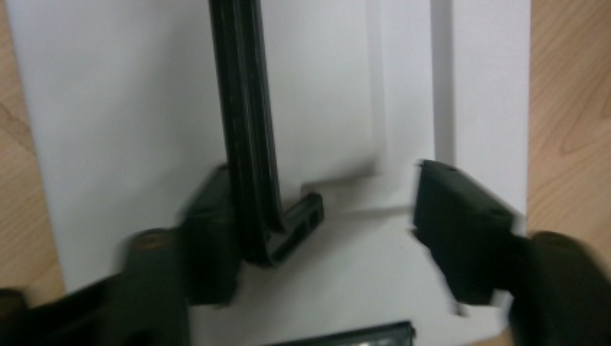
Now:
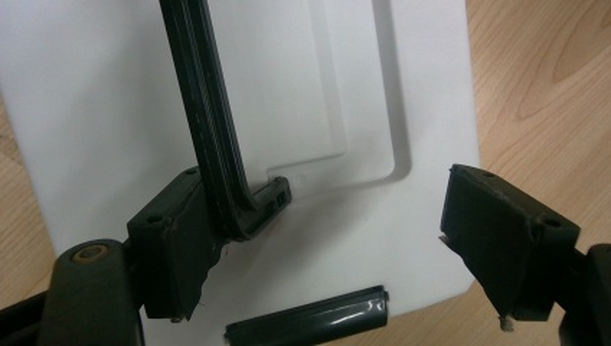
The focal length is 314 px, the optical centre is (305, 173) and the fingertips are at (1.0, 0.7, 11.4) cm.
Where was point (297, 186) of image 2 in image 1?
[331, 205]
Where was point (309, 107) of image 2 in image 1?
[353, 119]
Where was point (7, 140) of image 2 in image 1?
[17, 122]
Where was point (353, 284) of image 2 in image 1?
[378, 318]
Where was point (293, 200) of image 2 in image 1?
[325, 220]
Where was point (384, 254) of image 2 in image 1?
[414, 287]
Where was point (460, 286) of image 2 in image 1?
[492, 329]
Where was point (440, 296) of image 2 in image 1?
[470, 338]
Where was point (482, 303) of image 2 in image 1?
out of view
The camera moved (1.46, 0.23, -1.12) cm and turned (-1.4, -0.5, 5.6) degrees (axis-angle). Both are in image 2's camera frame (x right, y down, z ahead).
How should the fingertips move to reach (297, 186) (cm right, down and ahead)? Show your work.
In image 1: (331, 205)
Lens distortion: small
Corrected for the turn = (331, 205) rotated by (1.4, 0.5, -5.6) degrees = (336, 194)
Parallax in x = 336 - 297 = 39 px
Pixels from centre = 336 - 305 = 31 px
Depth = (focal length · move right - pixels from centre · move ahead) / parallax = (314 · 1.46 - 31 · (-1.12)) / 39 = (458.44 - (-34.72)) / 39 = 493.16 / 39 = 12.6 cm
Right of the camera = (x - centre x) · depth / focal length = (297 - 305) · 12.6 / 314 = -0.3 cm
Down from the camera = (y - centre y) · depth / focal length = (186 - 173) · 12.6 / 314 = 0.5 cm
Offset = (right, down, depth) - fingertips = (-0.3, 0.5, 12.6) - (1.0, 0.7, 11.4) = (-1.3, -0.2, 1.2) cm
Between the fingers? maybe
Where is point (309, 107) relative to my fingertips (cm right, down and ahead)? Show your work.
In image 1: (353, 119)
Lens distortion: small
Corrected for the turn = (353, 119) rotated by (1.4, 0.5, -5.6) degrees = (350, 106)
Parallax in x = 350 - 309 = 41 px
Pixels from centre = 350 - 305 = 45 px
Depth = (focal length · move right - pixels from centre · move ahead) / parallax = (314 · 1.46 - 45 · (-1.12)) / 41 = (458.44 - (-50.4)) / 41 = 508.84 / 41 = 12.4 cm
Right of the camera = (x - centre x) · depth / focal length = (309 - 305) · 12.4 / 314 = 0.2 cm
Down from the camera = (y - centre y) · depth / focal length = (107 - 173) · 12.4 / 314 = -2.6 cm
Offset = (right, down, depth) - fingertips = (0.2, -2.6, 12.4) - (1.0, 0.7, 11.4) = (-0.8, -3.3, 1.0) cm
Between the fingers? no
